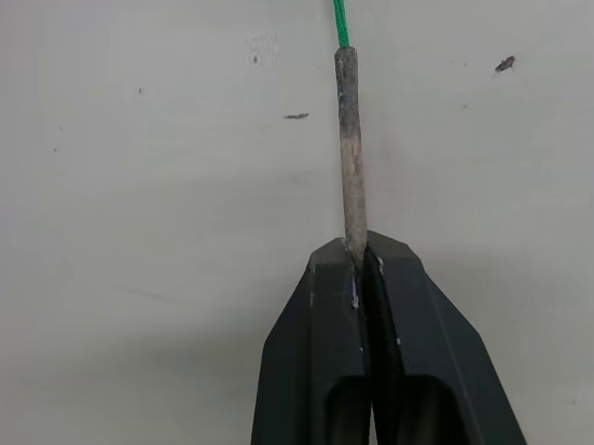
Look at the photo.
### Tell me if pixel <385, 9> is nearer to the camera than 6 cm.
no

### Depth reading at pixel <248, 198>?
10.3 cm

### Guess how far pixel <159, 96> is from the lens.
11.1 cm

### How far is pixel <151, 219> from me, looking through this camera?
10.3 cm

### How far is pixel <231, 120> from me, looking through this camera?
10.8 cm

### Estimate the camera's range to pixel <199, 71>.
11.3 cm

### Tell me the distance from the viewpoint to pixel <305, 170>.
10.3 cm

